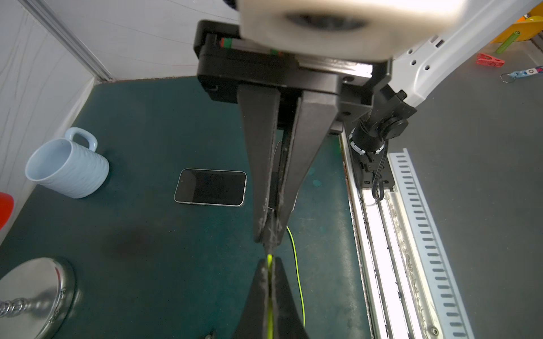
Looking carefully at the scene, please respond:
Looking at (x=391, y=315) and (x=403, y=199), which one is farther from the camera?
(x=403, y=199)

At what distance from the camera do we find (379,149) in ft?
1.260

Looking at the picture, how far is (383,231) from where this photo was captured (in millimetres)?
342

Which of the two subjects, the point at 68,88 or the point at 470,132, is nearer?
the point at 470,132

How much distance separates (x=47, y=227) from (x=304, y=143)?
58.1 cm

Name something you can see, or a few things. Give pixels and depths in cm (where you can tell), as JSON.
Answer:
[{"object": "held earphone cable", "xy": [269, 261]}, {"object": "mug", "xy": [66, 163], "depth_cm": 36.1}]

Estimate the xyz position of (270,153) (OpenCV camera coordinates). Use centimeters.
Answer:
(0.1, -0.5, 10.1)

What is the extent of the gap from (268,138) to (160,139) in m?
0.465

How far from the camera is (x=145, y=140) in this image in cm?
47.7

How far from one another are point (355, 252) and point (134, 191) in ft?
1.516

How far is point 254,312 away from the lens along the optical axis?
2.53 inches

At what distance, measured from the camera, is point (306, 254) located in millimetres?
336

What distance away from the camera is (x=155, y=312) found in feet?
1.039

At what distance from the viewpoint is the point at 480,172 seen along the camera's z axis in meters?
0.370

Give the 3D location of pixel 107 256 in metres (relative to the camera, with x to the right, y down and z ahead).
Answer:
(-0.308, 0.166, 0.362)

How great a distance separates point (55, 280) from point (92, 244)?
0.066 metres

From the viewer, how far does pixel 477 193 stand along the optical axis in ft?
1.158

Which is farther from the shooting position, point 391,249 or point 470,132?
point 470,132
